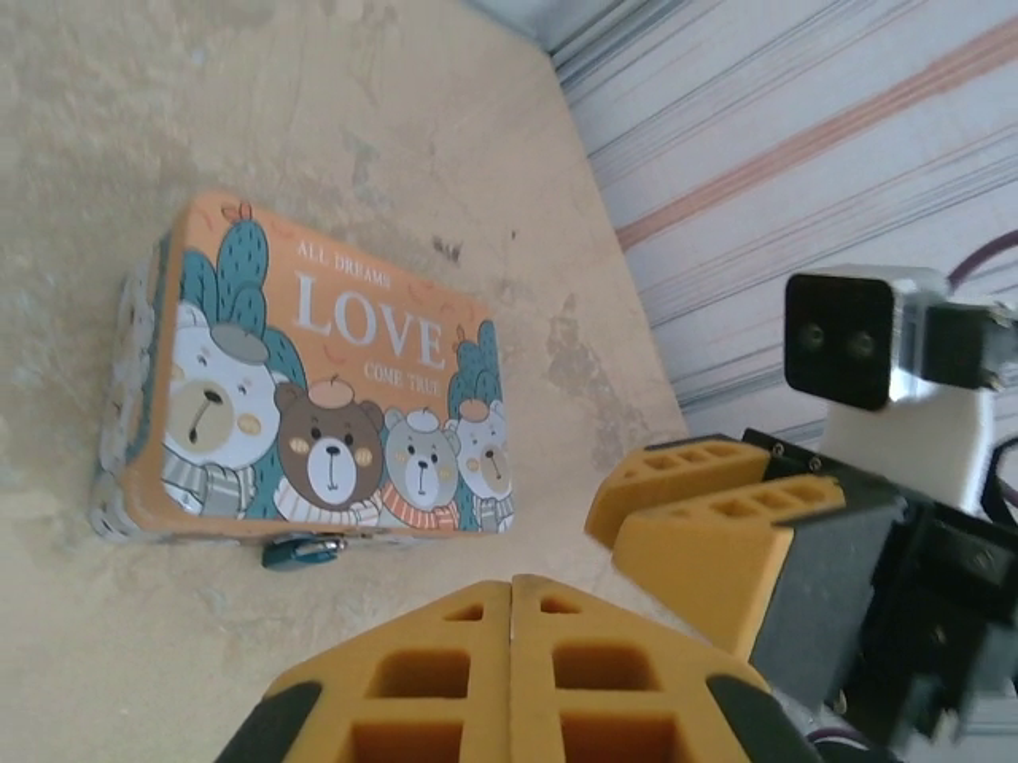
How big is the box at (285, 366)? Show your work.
Real size ≈ 18.3 cm
Endpoints: (113, 366), (498, 366)
Apparent size = 498 − 113 = 385 px
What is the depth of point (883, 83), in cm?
62.1
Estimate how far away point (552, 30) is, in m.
0.818
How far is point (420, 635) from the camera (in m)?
0.073
